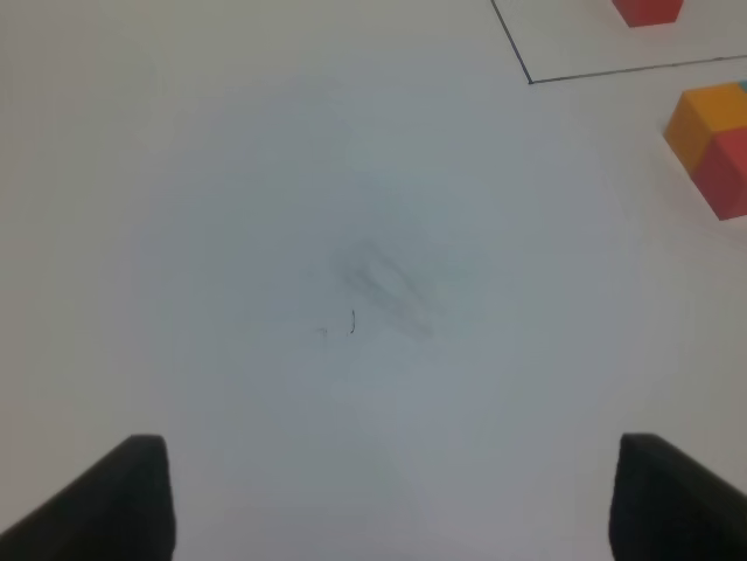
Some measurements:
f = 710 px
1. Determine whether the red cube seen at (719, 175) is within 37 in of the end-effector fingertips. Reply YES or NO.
YES
